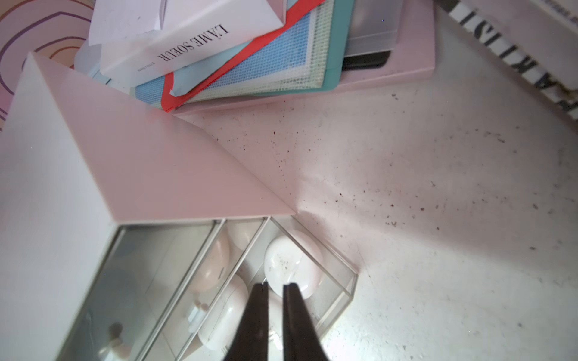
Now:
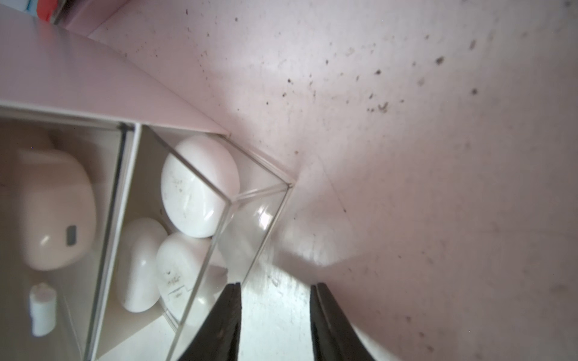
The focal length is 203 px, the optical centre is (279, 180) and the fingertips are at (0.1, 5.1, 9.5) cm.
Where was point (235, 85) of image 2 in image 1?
[303, 186]
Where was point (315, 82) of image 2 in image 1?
[356, 200]
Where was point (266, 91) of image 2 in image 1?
[325, 195]
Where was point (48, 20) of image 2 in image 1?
[167, 111]
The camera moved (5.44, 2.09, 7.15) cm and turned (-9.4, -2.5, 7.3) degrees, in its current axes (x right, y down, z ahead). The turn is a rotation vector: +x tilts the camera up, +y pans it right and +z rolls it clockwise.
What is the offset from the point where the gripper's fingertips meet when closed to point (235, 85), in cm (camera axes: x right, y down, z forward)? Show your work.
Match in image 1: (303, 186)
Lens distortion: small
Without the rotation = (303, 186) rotated by (9.4, 2.5, -7.3) degrees = (311, 149)
Parallax in x = 311 - 235 = 76 px
Pixels from centre = 311 - 279 = 32 px
Depth = (focal length × move right - pixels from centre × move ahead) / parallax = (203 × 5.44 - 32 × 7.15) / 76 = (1104.32 - 228.8) / 76 = 875.52 / 76 = 11.5 cm
Right of the camera ≈ -2.5 cm
Down from the camera ≈ -5.0 cm
Offset = (right, down, depth) - fingertips = (-2.5, -5.0, 11.5) - (0.1, 5.1, 9.5) = (-2.6, -10.1, 2.0) cm
Between the fingers? no
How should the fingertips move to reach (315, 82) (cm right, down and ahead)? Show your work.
Match in image 1: (356, 200)
Lens distortion: small, but non-square pixels can throw off triangulation
Depth by eye ≈ 9.2 cm
Right of the camera ≈ 1.6 cm
Down from the camera ≈ -4.1 cm
Offset = (right, down, depth) - fingertips = (1.6, -4.1, 9.2) - (0.1, 5.1, 9.5) = (1.5, -9.2, -0.3) cm
Between the fingers? no
